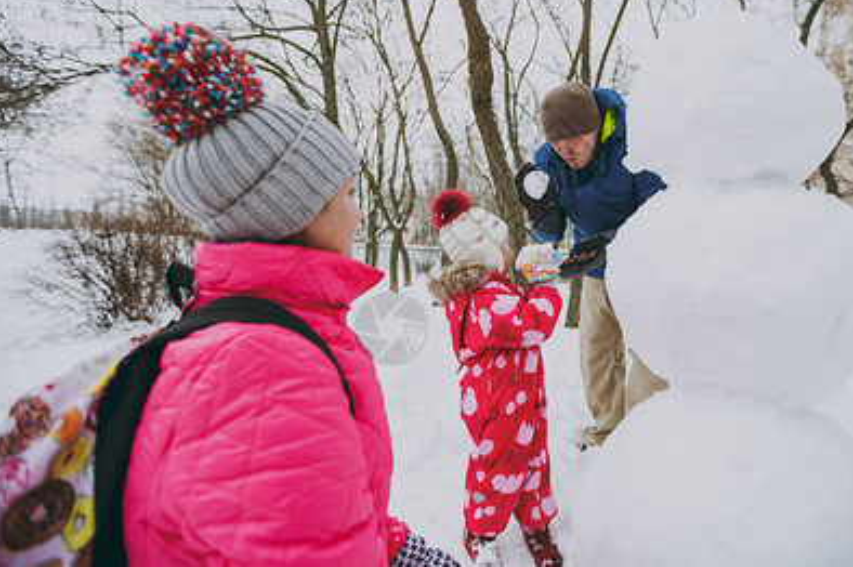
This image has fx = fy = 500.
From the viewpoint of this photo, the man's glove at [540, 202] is 1528 millimetres away.
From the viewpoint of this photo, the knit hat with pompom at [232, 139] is 637 millimetres away.
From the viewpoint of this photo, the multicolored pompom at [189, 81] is 615 millimetres away.
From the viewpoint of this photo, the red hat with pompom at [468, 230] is 1242 millimetres away.
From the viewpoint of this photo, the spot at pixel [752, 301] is 611 millimetres away.
